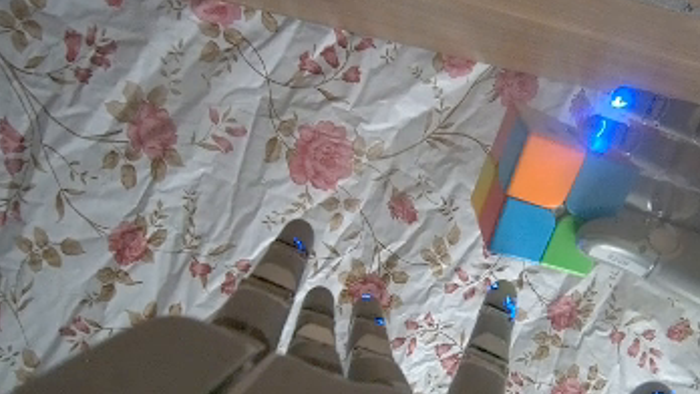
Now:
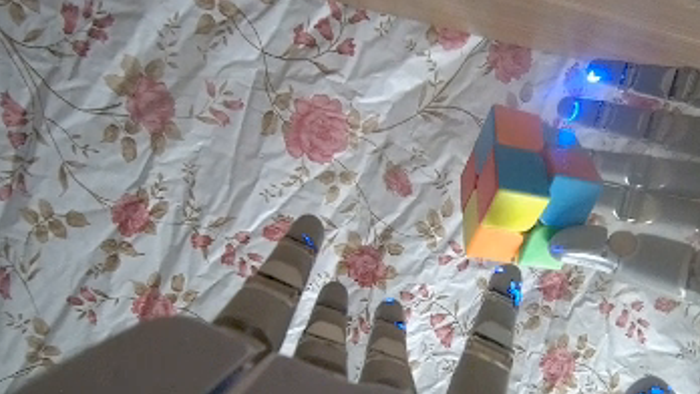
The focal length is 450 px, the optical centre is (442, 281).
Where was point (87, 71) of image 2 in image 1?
[88, 98]
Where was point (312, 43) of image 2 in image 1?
[318, 70]
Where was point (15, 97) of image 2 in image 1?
[13, 124]
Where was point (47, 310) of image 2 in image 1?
[38, 342]
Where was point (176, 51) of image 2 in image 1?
[179, 78]
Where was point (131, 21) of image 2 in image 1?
[135, 48]
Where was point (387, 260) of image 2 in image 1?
[391, 288]
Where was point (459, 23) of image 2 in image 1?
[466, 50]
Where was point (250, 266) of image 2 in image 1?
hidden
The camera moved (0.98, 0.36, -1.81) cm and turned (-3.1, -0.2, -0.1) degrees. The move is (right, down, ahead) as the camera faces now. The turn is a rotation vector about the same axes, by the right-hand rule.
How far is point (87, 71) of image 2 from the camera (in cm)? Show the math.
Same point in image 1: (88, 98)
Lens distortion: small, but non-square pixels can throw off triangulation
Estimated depth ≈ 51.2 cm
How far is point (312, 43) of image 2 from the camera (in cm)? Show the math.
Same point in image 1: (318, 70)
Lens distortion: small, but non-square pixels can throw off triangulation
Estimated depth ≈ 54.9 cm
